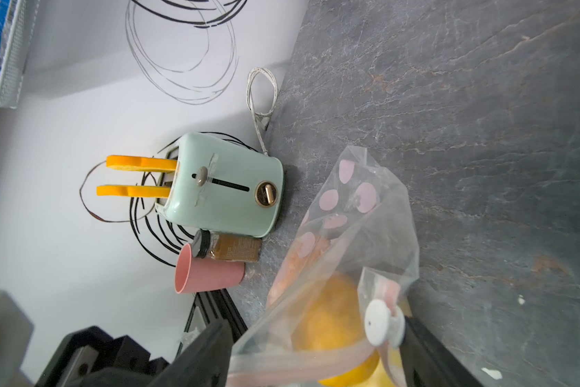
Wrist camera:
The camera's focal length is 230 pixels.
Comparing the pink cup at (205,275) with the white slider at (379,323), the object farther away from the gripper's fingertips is the pink cup.
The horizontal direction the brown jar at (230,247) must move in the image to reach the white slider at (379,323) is right.
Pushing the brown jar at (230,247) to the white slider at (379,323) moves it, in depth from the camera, closer
